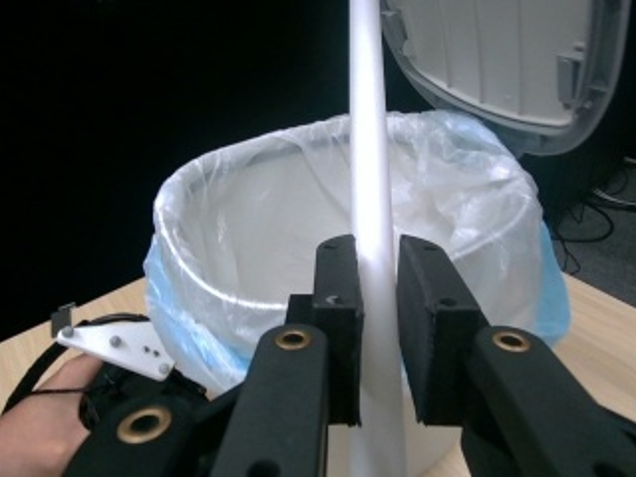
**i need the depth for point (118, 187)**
42.6 inches

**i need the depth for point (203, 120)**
43.5 inches

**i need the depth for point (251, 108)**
45.5 inches

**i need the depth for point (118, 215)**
44.0 inches

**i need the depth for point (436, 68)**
12.1 inches

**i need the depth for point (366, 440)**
3.5 inches

